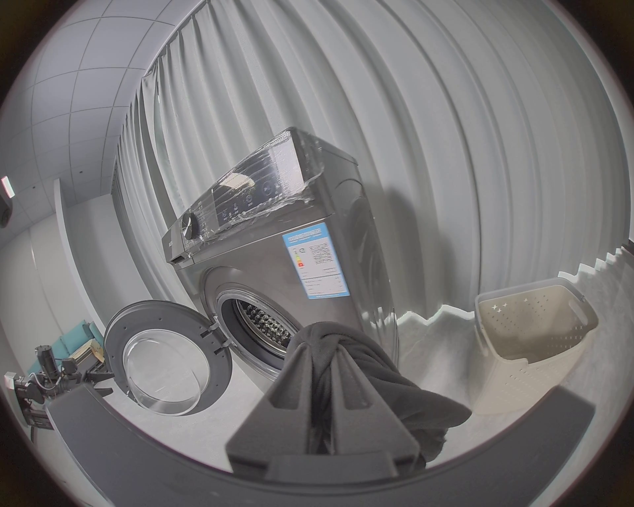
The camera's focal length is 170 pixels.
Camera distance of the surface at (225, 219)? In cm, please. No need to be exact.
27 cm.
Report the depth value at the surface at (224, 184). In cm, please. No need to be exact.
25 cm.
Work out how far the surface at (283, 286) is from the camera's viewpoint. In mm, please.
284 mm.
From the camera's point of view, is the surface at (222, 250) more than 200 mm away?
Yes.
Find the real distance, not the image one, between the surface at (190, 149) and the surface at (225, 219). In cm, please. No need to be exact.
118 cm.
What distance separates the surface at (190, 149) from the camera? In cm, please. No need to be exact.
91 cm.
